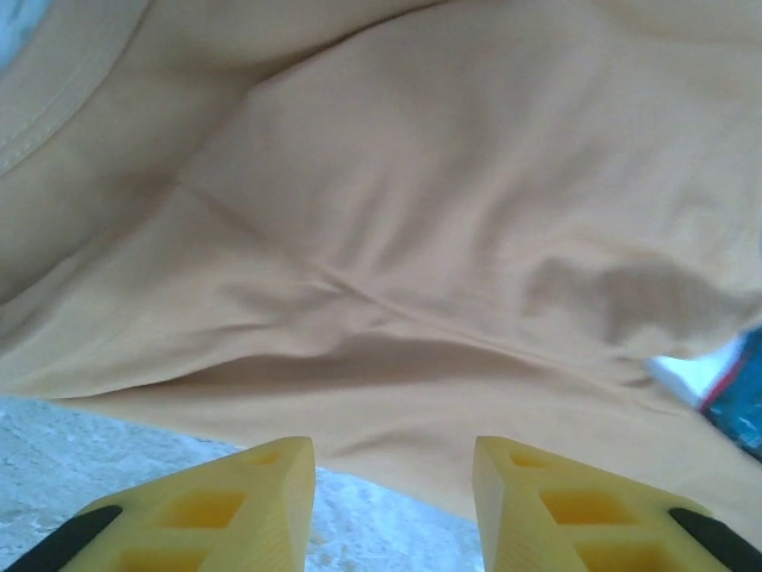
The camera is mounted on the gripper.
Q1. Do you know how far the fingertips are from the tan cloth at (x=398, y=231)?
(A) 13 cm
(B) 7 cm
(C) 25 cm
A1. B

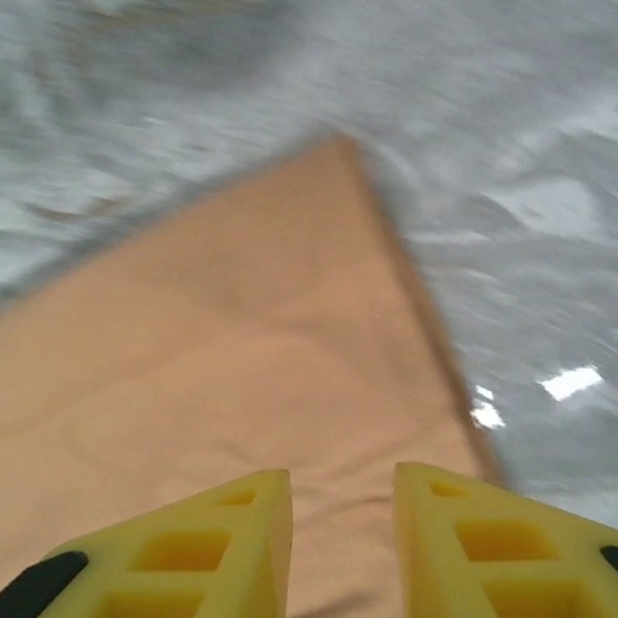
Q2. Do you know how far the fingertips are from the tan cloth at (x=258, y=332)?
(A) 6 cm
(B) 11 cm
A2. B

